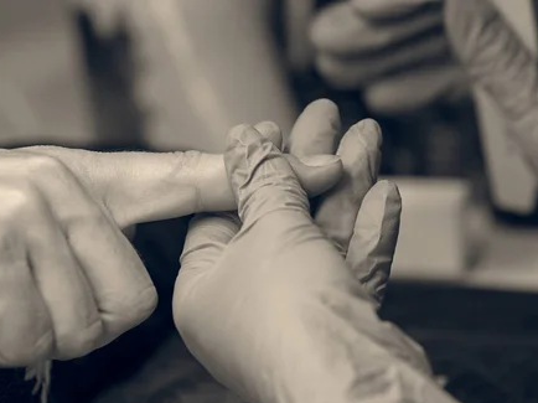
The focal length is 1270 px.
depth reading for the white box in background: 32.3 inches
